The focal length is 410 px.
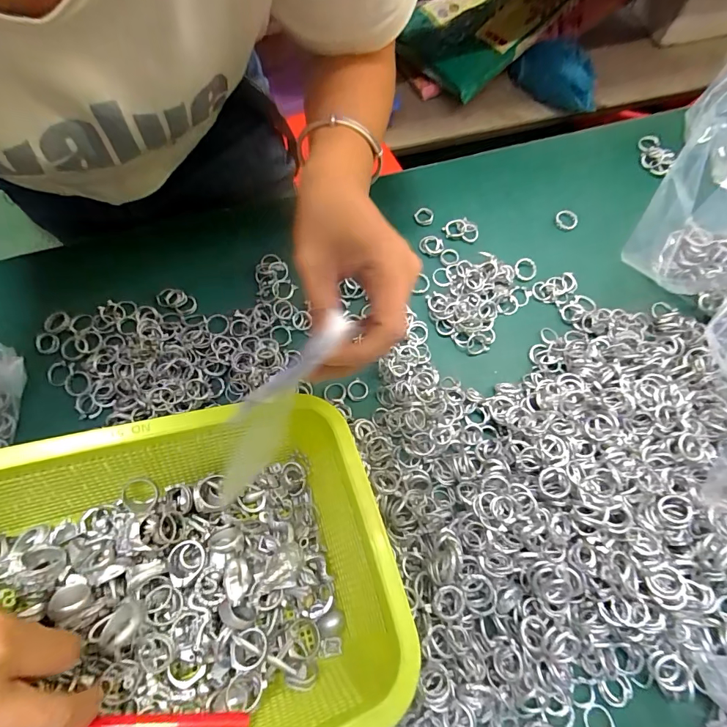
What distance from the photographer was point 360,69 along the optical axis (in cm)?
30.7

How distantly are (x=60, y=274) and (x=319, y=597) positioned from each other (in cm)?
42.1

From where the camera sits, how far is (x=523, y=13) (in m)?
1.115

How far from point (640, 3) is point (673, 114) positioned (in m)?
1.156

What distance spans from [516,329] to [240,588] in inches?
13.34

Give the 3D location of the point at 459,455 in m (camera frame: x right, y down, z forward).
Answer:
(0.088, 0.084, 0.376)

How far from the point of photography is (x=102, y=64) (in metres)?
0.216

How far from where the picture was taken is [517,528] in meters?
0.336

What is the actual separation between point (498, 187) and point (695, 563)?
0.420m

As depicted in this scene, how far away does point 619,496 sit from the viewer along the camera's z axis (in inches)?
12.86

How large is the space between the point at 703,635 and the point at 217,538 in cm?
37.4

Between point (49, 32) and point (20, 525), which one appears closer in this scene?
point (49, 32)

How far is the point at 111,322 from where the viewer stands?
0.408 metres

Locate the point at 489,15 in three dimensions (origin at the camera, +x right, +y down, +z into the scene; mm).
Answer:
(364, -1002, 1184)

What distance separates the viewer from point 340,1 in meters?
0.251

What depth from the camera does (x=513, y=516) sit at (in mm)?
332

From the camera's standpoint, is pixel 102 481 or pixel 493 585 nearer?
pixel 102 481

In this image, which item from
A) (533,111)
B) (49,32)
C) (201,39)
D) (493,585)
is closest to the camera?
(49,32)

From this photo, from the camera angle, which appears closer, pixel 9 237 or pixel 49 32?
pixel 49 32

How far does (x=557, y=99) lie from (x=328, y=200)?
1299 millimetres

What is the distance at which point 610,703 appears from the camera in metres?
0.315

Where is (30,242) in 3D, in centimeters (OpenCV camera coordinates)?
(-105.1, -38.0, 129.7)

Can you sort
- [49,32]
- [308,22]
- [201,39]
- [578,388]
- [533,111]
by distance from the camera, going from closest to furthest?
[49,32], [201,39], [308,22], [578,388], [533,111]
